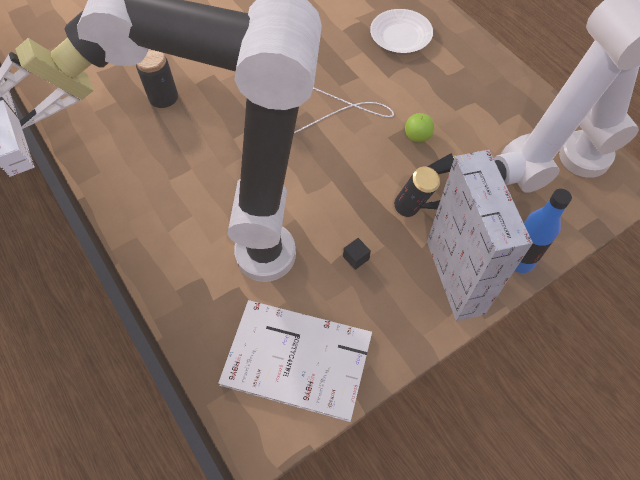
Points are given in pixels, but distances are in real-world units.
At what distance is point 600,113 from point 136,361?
154.6 centimetres

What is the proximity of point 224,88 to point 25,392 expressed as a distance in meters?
1.226

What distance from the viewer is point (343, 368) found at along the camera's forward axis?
3.372ft

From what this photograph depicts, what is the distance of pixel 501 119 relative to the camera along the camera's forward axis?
1.320 m

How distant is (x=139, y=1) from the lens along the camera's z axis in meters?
0.734

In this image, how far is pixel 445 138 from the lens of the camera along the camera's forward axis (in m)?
1.295

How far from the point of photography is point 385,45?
1419mm

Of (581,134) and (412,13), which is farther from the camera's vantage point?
(412,13)

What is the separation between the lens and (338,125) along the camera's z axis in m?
1.315

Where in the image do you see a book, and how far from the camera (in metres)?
(297,360), 1.035 metres

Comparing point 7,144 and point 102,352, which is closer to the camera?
point 7,144

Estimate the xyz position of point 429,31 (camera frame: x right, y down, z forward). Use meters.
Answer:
(0.273, -0.519, 1.433)

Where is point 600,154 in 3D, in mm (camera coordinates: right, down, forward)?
(587, -179, 1204)

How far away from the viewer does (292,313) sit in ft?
3.539

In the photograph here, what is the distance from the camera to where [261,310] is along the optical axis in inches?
42.60

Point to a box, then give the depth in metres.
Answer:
[476, 235], 0.896 metres

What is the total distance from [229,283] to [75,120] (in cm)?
56.5

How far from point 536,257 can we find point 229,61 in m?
0.688

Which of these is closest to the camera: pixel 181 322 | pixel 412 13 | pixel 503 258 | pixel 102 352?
pixel 503 258
